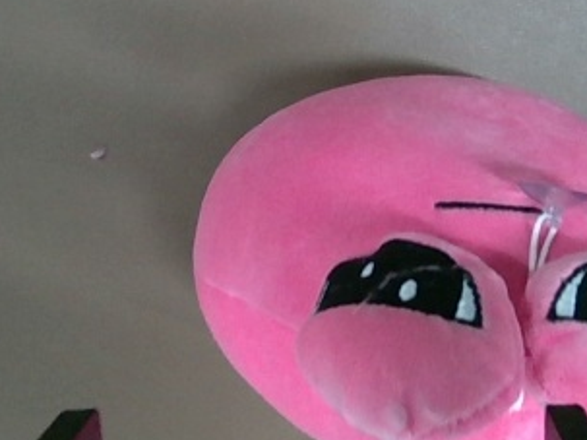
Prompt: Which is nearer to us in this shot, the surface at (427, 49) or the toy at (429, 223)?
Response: The toy at (429, 223).

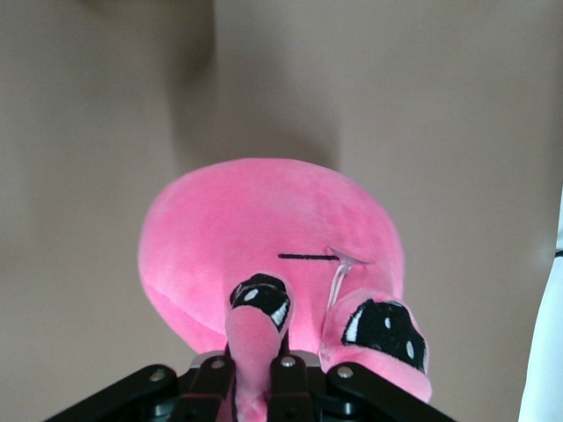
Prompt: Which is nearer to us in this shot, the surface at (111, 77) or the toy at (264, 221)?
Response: The toy at (264, 221).

